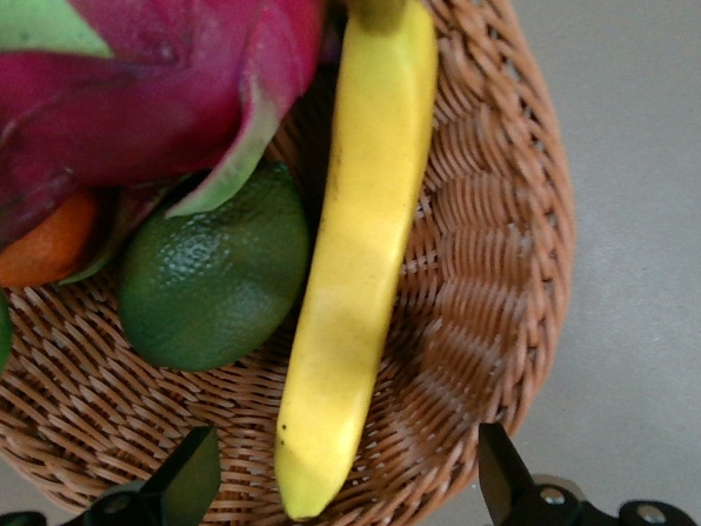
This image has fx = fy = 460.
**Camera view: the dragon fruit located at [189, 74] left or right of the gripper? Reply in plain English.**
Left.

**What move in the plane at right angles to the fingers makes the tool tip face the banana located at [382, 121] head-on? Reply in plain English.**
About 1.2 centimetres right and 10.8 centimetres up.

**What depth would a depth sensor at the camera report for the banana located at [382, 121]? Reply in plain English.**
About 14.3 centimetres.

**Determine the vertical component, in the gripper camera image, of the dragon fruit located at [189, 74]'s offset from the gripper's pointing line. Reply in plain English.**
Estimate: 11.5 centimetres up.

